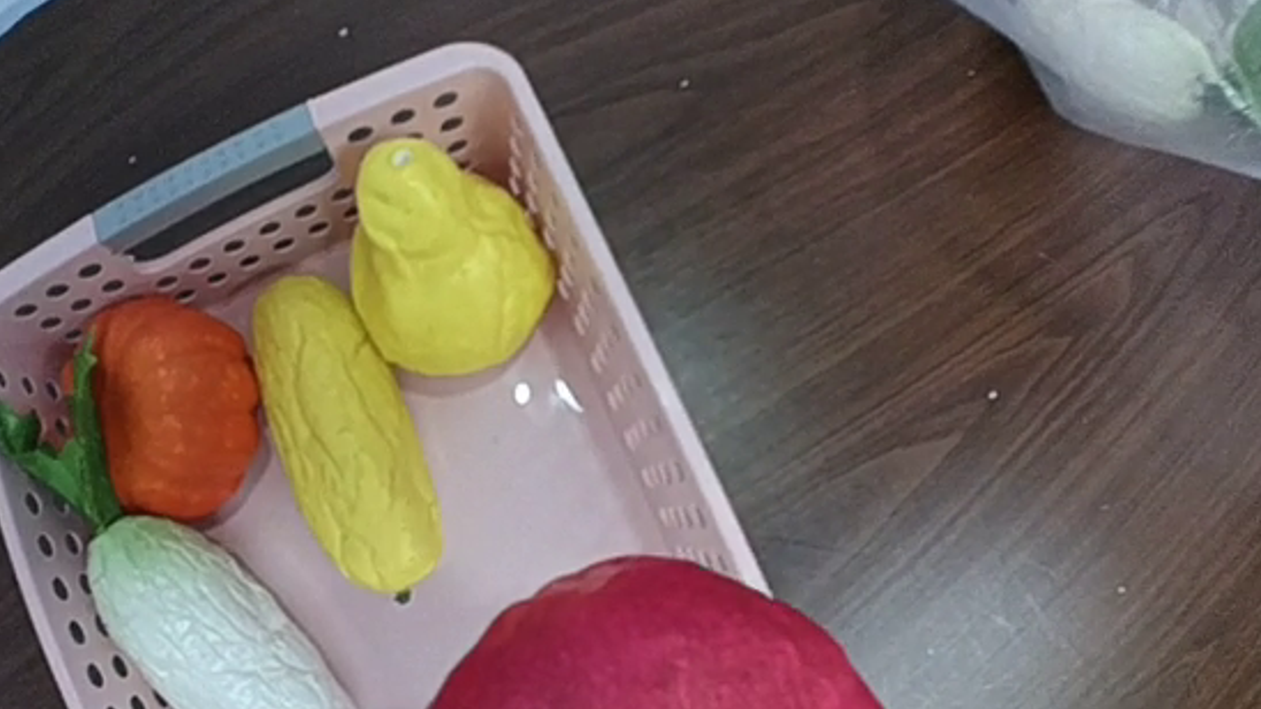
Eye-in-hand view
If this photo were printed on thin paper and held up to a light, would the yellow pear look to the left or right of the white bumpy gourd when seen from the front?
right

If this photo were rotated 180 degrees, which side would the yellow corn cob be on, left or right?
right

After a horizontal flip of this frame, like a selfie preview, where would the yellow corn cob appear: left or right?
right

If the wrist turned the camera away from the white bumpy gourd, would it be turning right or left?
right

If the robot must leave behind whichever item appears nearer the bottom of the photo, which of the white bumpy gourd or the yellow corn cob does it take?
the yellow corn cob

